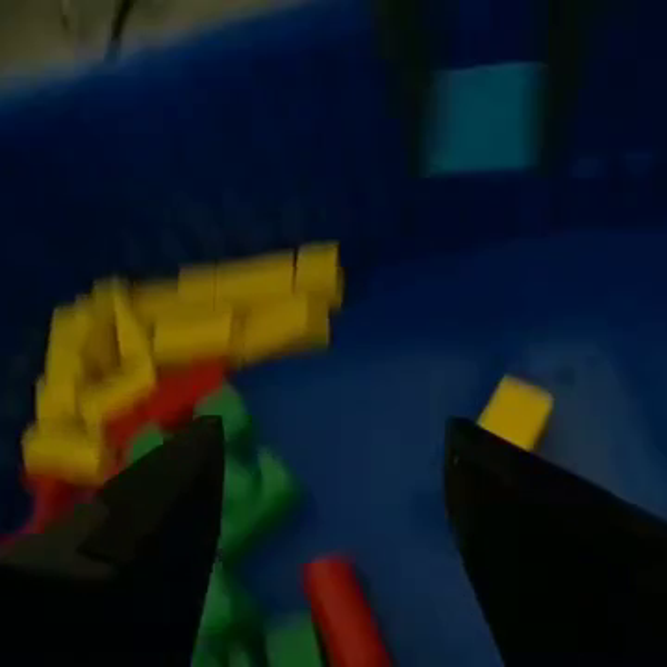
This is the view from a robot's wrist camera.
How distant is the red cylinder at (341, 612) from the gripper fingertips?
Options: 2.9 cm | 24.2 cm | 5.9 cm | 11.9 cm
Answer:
24.2 cm
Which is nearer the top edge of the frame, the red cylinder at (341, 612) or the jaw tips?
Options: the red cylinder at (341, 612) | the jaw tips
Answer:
the jaw tips
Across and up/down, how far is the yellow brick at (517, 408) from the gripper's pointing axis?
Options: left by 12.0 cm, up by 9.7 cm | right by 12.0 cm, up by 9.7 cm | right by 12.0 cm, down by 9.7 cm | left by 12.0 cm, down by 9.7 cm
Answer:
right by 12.0 cm, down by 9.7 cm
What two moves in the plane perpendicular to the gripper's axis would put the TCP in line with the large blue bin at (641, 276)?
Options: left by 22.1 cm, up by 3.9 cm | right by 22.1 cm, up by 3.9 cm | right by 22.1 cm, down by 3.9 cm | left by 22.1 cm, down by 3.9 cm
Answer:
right by 22.1 cm, down by 3.9 cm
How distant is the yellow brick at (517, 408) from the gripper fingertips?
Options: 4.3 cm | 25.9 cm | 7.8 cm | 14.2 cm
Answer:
25.9 cm
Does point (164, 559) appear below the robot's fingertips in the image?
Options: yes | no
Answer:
yes
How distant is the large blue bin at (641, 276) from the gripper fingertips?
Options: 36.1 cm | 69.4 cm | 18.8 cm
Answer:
36.1 cm
